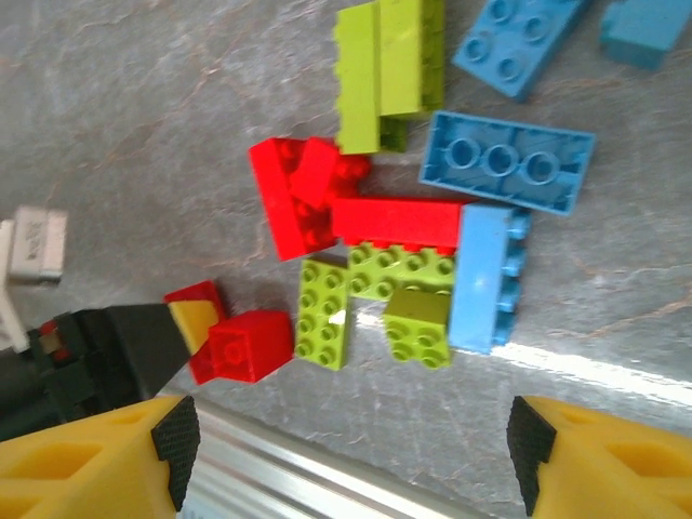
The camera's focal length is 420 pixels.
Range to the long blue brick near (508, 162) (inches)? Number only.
7.0

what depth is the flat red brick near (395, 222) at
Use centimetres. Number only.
19.3

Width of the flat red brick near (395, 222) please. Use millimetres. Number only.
20

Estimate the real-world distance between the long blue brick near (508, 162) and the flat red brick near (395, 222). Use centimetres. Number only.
5.4

